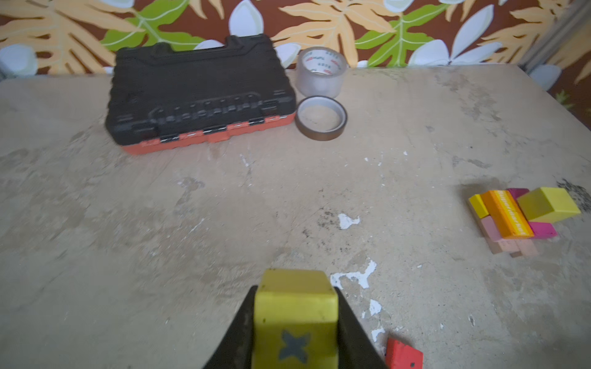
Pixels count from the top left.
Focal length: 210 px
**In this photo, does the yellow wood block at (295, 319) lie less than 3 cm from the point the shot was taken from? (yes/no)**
no

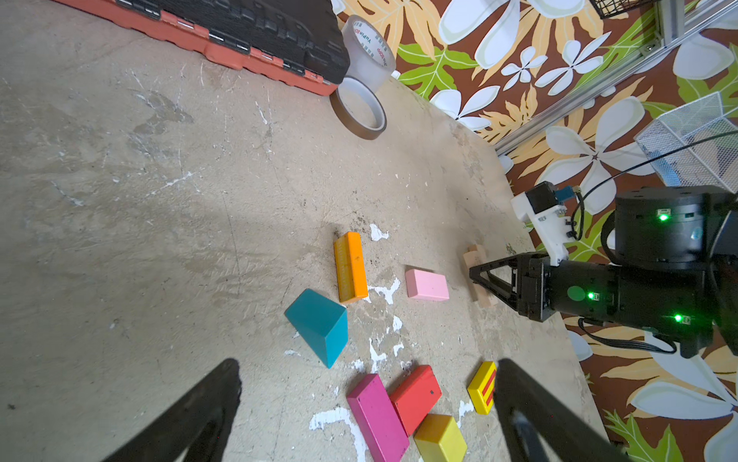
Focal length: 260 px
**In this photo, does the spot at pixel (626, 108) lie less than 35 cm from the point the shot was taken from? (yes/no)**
no

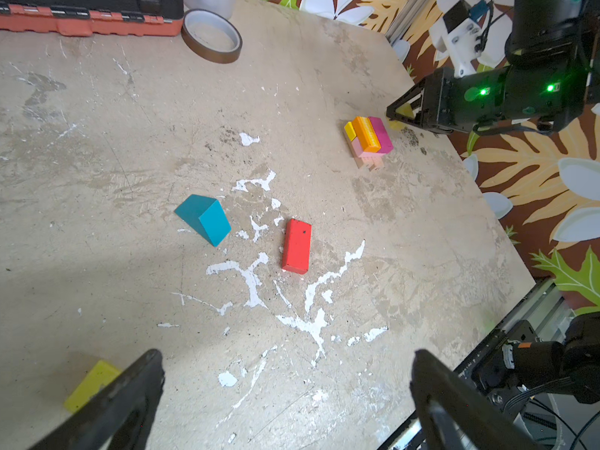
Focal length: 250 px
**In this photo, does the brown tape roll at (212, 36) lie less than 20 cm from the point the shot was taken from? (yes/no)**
no

